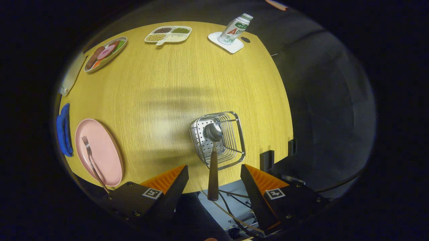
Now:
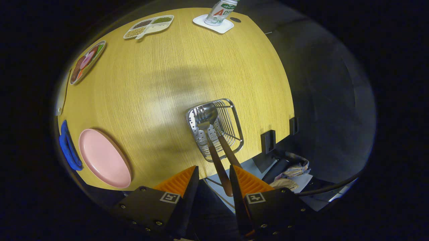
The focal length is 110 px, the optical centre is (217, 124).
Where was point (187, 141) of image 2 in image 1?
[189, 150]
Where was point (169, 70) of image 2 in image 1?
[181, 82]
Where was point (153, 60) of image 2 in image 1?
[168, 69]
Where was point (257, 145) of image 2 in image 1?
[256, 163]
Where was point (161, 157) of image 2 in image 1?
[158, 164]
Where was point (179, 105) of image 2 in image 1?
[186, 115]
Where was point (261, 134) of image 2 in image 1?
[260, 154]
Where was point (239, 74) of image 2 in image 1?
[244, 94]
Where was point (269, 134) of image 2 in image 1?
[268, 154]
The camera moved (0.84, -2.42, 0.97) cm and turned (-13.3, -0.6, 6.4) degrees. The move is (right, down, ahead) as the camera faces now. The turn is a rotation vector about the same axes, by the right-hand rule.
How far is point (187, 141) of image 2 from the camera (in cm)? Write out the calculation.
Same point in image 1: (189, 150)
Lens distortion: too large to triangulate
Estimated depth ≈ 26.1 cm
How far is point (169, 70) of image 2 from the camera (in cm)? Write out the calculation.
Same point in image 1: (181, 82)
Lens distortion: too large to triangulate
Estimated depth ≈ 22.1 cm
